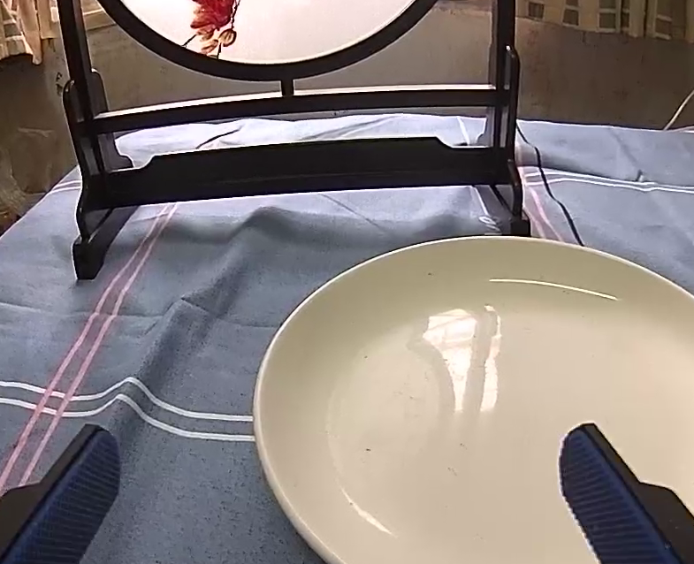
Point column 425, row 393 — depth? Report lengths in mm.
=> 270 millimeters.
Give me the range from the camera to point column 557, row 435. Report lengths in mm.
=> Roughly 240 millimeters.
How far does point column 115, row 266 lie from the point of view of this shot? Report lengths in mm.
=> Approximately 401 millimeters.
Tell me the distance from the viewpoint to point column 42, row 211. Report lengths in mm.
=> Roughly 478 millimeters from the viewpoint.
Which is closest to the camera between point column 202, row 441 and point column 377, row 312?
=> The closer one is point column 202, row 441.
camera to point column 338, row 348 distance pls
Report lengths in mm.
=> Depth: 288 millimeters.
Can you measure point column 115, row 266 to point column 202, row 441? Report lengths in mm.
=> About 205 millimeters apart.
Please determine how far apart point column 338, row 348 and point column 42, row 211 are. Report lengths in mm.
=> Close to 368 millimeters.
